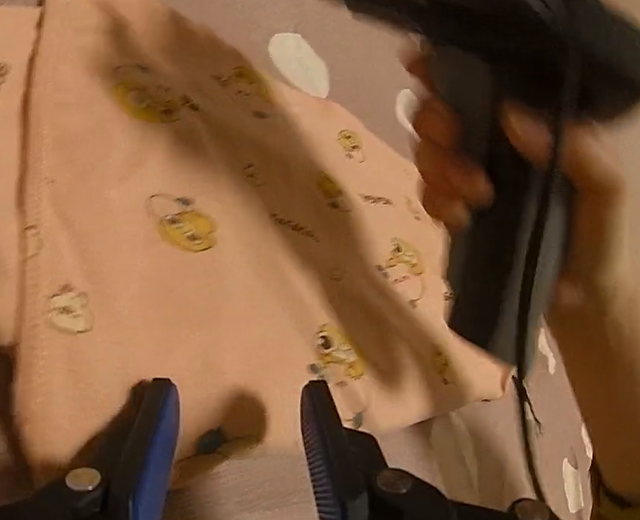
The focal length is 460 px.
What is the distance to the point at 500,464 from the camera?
30.1 centimetres

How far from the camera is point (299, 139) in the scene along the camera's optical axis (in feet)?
0.89

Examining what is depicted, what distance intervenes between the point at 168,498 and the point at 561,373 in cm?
63.6

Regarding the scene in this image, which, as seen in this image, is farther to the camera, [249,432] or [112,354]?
[249,432]

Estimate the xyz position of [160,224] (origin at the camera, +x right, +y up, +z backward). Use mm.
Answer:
(-55, 13, -153)

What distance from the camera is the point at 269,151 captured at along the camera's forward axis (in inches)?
9.31

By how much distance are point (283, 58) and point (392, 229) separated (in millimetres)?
161

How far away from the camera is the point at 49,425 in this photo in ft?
0.31

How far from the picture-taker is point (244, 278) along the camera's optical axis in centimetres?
17.3

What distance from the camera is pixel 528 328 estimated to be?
154 millimetres

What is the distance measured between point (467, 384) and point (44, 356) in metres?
0.25

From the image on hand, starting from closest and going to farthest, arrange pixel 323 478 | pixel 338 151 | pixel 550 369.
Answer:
pixel 323 478, pixel 338 151, pixel 550 369

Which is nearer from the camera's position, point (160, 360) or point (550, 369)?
point (160, 360)

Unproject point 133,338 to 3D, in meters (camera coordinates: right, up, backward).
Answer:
(-0.053, -0.023, -0.123)

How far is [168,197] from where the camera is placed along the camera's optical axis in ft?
0.53

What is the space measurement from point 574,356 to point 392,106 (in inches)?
14.44

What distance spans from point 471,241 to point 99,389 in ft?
0.42

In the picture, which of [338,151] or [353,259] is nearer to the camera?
[353,259]

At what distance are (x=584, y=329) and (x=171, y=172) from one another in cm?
17.5

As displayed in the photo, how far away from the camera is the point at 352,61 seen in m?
0.42

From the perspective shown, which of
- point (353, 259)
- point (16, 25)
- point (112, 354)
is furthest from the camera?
point (353, 259)

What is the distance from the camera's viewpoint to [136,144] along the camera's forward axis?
0.16 metres

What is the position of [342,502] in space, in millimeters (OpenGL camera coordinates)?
(5, -43, -74)
